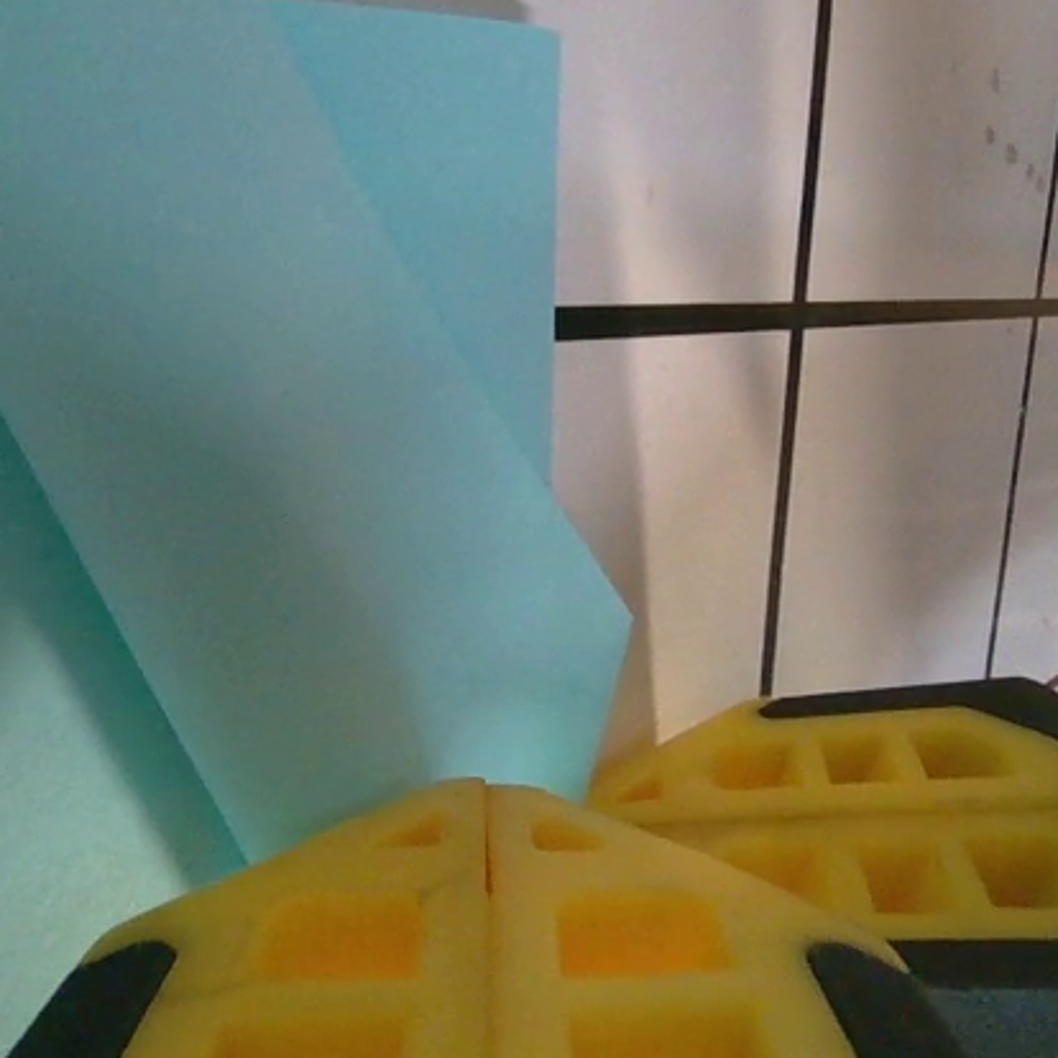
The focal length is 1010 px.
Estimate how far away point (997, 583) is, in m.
0.227
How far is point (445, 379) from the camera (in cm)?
9.8
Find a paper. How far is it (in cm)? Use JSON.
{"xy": [359, 601], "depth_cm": 9.3}
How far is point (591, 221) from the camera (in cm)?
11.5
